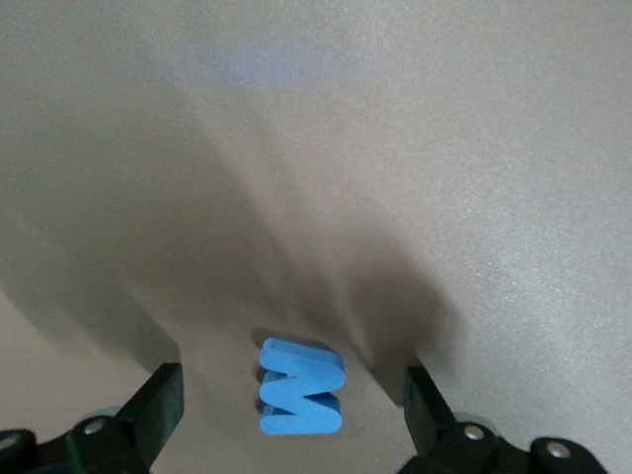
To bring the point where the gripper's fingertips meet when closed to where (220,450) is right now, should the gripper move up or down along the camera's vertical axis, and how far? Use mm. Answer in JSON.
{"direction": "down", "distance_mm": 27}

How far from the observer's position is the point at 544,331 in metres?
0.13

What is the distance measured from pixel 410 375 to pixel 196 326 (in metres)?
0.08

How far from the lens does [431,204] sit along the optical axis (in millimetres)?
123

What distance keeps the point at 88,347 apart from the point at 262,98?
0.12 metres

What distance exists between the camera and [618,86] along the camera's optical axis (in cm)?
10.8

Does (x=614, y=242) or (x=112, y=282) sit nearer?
(x=614, y=242)

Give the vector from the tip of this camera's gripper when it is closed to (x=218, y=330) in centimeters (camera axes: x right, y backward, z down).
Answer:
(-2.8, 2.0, -2.9)

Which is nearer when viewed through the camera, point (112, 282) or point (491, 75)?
point (491, 75)

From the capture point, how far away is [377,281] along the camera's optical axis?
132mm

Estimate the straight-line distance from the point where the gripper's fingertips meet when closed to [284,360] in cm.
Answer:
3.2

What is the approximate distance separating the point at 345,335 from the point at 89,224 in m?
0.10

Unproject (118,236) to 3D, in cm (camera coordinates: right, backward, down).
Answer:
(-7.2, -13.7, -0.2)

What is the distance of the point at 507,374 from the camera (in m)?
0.14

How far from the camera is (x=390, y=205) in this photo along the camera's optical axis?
124mm

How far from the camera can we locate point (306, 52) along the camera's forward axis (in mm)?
113

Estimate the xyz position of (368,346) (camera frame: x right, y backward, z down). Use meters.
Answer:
(0.018, -0.140, 0.038)

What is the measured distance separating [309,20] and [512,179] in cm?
7.8

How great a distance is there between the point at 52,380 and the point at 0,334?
0.03 m

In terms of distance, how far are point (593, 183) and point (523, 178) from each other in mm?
21

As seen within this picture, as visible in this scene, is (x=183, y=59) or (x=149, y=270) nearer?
(x=183, y=59)

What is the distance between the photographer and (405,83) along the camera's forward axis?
0.11m

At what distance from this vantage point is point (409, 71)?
11.2cm

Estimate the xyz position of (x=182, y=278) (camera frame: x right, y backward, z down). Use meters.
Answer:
(-0.050, -0.139, 0.014)

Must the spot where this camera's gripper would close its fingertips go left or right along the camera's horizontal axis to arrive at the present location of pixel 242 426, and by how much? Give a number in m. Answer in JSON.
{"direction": "left", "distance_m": 0.021}
